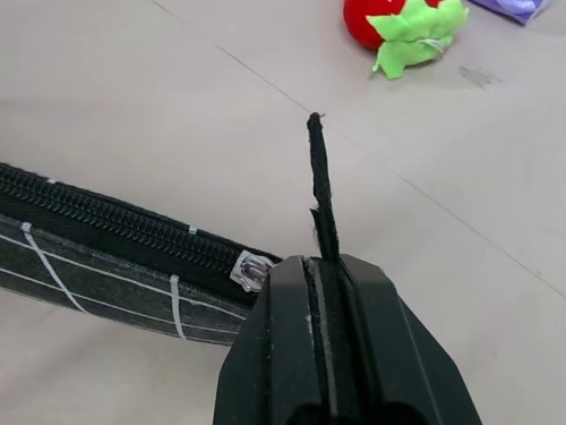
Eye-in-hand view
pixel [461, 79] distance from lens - 0.38 m
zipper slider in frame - yes
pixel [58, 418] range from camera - 0.18 m
